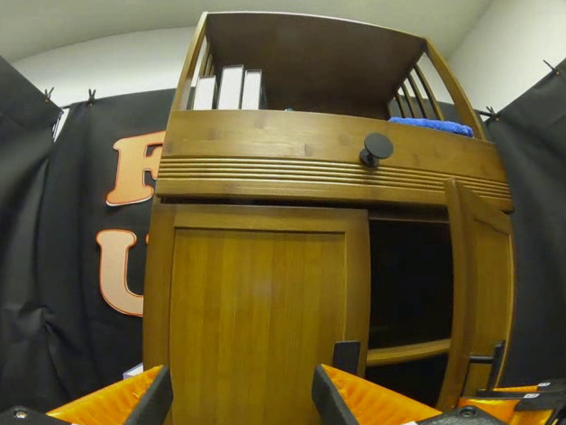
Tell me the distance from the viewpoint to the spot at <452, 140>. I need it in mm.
388 mm

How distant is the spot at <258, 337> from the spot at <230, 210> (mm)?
173 mm

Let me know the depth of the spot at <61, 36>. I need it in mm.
1841 mm

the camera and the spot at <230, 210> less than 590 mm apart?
Yep

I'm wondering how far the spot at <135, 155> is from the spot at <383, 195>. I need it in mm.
877 mm

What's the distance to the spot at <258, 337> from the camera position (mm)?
308 mm

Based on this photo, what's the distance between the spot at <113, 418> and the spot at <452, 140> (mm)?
512 mm

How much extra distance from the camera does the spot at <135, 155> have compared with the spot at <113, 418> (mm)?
840 mm

